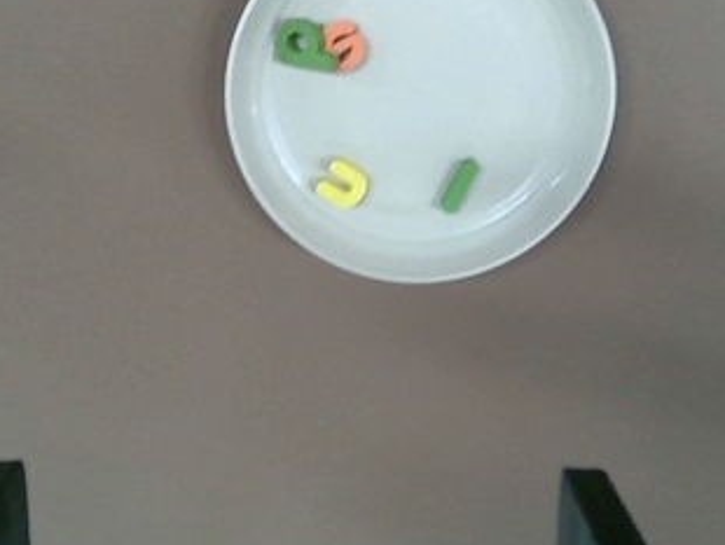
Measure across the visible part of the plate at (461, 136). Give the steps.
True span ≈ 20.0 cm
Opposite edges: (225, 91), (616, 91)
Apparent span = 616 - 225 = 391 px
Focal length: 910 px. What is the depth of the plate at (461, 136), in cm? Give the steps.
Distance = focal length * true span / apparent span = 910 * 20.0 / 391 = 46.5 cm
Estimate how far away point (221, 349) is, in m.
0.522
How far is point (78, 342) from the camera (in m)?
0.524
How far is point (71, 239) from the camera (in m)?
0.508
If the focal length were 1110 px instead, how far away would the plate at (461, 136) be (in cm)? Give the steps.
Distance = focal length * true span / apparent span = 1110 * 20.0 / 391 = 56.8 cm
